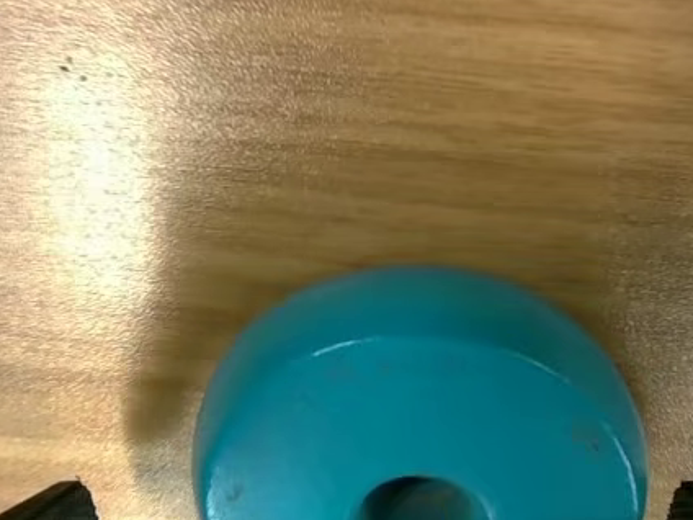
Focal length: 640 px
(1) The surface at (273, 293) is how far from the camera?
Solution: ~9.1 cm
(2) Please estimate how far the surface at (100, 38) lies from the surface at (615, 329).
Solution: ~7.9 cm
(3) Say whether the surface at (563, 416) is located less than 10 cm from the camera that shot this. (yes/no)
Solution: yes
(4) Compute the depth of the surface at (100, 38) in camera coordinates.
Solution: ~8.0 cm
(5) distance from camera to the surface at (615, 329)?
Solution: ~8.9 cm
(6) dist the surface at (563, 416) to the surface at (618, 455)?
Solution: ~0.9 cm
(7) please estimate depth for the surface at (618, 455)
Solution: ~7.5 cm
